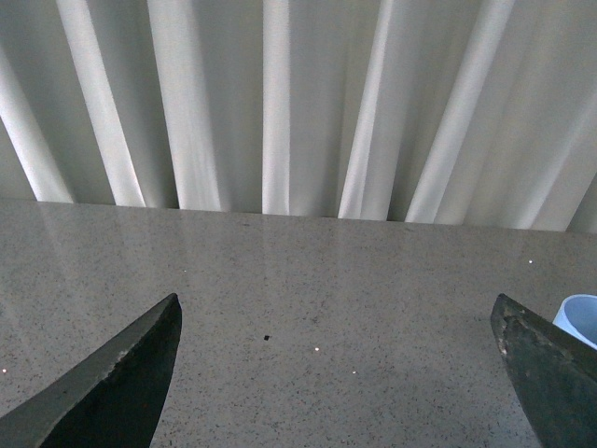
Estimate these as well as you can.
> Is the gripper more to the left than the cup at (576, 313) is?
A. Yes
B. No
A
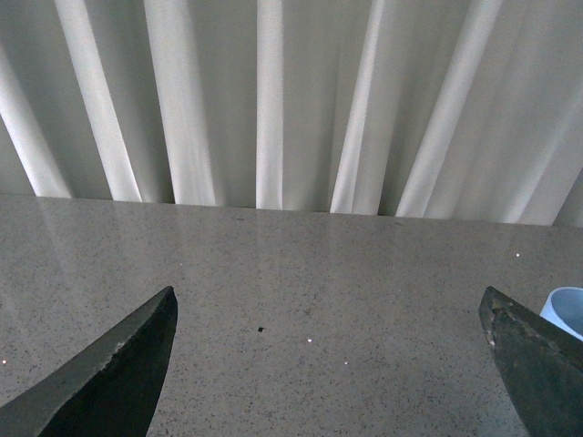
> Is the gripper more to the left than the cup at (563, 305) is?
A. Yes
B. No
A
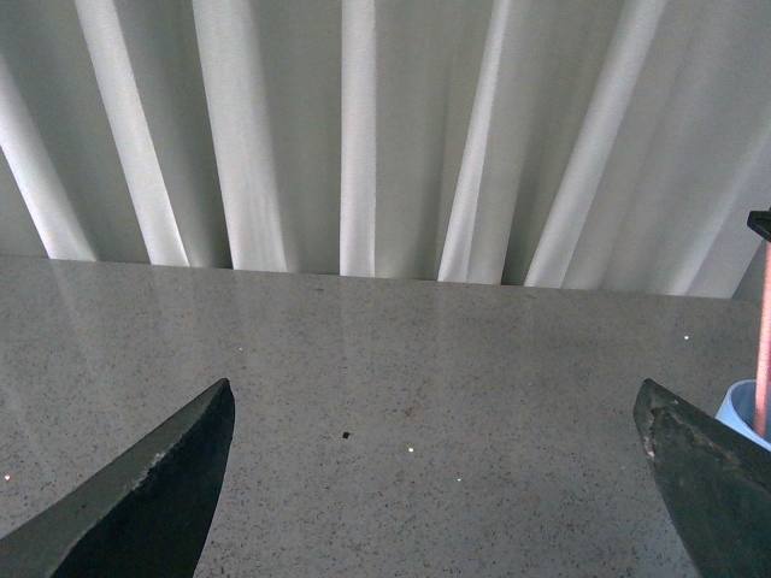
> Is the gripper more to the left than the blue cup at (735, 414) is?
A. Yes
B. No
A
